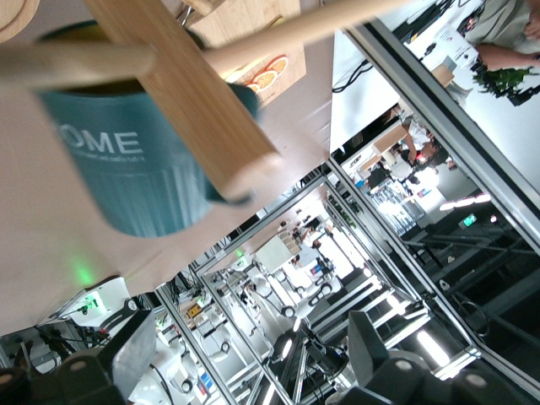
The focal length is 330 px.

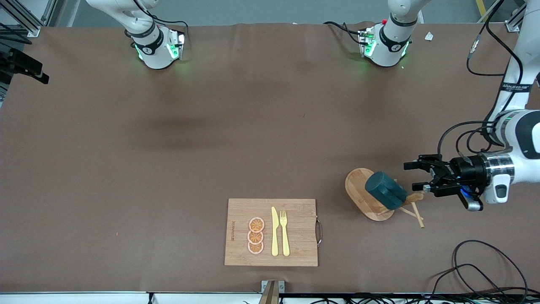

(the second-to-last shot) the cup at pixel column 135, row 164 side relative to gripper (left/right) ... left
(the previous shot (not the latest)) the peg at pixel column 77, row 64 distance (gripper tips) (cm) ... 13.4
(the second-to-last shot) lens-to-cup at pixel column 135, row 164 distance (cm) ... 14.4
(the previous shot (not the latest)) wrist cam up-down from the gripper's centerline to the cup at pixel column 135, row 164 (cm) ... up 8.2
